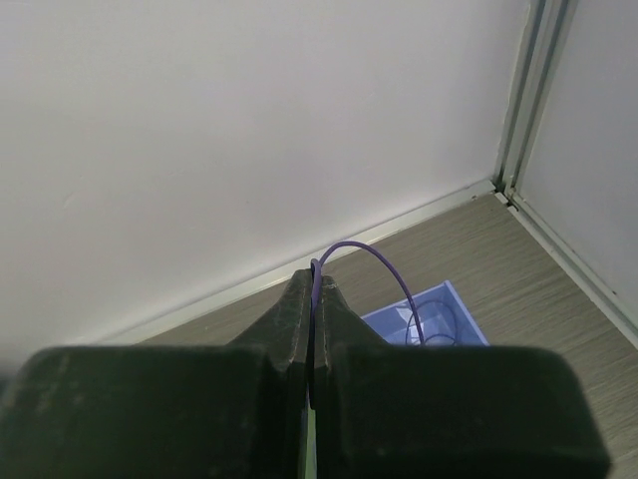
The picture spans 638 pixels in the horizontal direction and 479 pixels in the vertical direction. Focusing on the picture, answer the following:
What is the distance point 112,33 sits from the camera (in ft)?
0.962

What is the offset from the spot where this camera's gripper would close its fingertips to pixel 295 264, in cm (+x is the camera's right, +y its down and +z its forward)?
(-3.3, 1.9, 41.1)

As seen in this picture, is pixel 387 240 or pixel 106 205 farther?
pixel 387 240

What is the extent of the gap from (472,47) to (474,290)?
0.897ft

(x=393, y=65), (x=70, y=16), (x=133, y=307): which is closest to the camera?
(x=70, y=16)

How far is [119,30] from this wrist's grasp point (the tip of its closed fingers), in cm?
27.2

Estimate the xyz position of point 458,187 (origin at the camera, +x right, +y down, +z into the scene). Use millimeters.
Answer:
(205, -77, 581)

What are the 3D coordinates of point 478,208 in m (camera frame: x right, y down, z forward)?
(0.219, -0.043, 0.542)

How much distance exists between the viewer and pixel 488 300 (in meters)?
0.461

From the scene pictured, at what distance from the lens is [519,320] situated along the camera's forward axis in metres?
0.439

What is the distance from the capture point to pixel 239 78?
351mm

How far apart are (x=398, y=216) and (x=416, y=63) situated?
0.748 feet

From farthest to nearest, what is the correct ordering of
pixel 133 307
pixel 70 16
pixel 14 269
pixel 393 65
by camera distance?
pixel 133 307
pixel 14 269
pixel 393 65
pixel 70 16

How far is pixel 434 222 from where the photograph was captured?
21.37 inches

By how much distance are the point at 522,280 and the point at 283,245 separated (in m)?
0.308

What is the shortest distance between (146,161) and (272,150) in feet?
0.418

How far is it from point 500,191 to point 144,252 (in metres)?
0.505

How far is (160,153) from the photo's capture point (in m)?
0.379

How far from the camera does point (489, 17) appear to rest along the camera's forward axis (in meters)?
0.391

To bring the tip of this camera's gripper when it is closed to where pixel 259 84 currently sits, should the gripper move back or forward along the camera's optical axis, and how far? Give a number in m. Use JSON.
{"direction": "forward", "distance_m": 0.212}

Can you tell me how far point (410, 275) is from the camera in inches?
19.73

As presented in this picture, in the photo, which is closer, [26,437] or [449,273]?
[26,437]

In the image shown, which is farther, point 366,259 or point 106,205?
point 366,259

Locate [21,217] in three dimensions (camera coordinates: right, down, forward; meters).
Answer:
(-0.293, -0.021, 0.379)

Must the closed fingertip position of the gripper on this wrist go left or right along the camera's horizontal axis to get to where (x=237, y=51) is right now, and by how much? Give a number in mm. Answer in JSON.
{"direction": "left", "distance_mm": 68}

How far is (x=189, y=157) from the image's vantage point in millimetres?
393

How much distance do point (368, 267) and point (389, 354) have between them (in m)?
0.491
